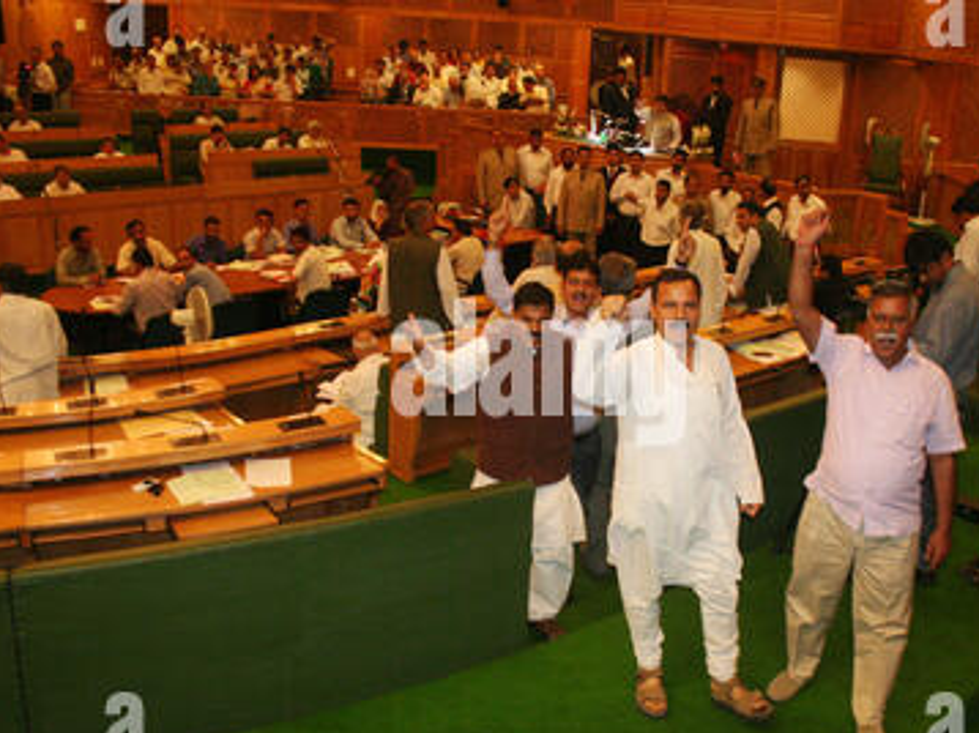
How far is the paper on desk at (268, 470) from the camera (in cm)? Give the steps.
Edge pixels: (243, 474), (292, 470)
Real size ≈ 28.0 cm
Size in pixels = √((292 − 243)² + (474 − 470)²) = 49 px
Focal length ≈ 1090 px
Distance from the camera = focal length × real size ÷ size in pixels = 1090 × 28.0 ÷ 49 = 622.9 cm
